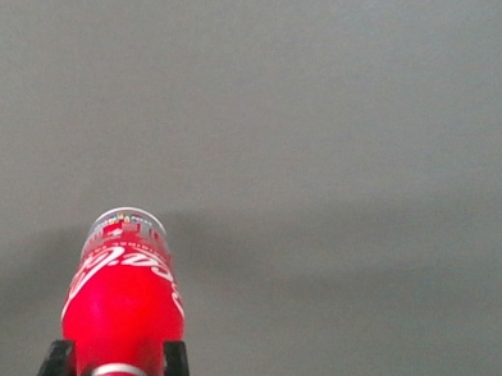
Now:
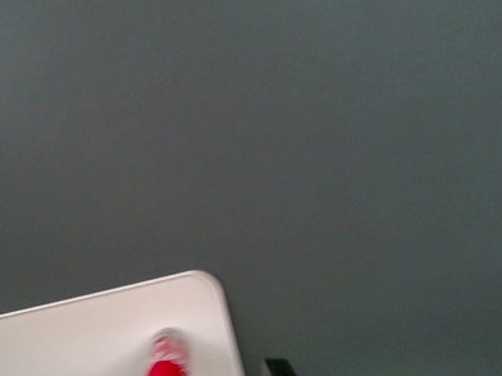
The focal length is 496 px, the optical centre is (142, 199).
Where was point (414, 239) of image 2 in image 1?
out of view
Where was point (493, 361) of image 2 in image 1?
out of view
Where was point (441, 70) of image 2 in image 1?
out of view
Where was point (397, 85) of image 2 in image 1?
out of view
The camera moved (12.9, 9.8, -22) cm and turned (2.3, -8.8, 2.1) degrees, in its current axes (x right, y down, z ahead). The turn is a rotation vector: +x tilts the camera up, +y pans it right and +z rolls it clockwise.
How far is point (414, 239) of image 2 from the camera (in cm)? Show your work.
In image 1: out of view, so can't triangulate
Estimated depth ≈ 59.8 cm
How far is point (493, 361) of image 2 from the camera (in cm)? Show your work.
In image 1: out of view, so can't triangulate
Estimated depth ≈ 61.1 cm
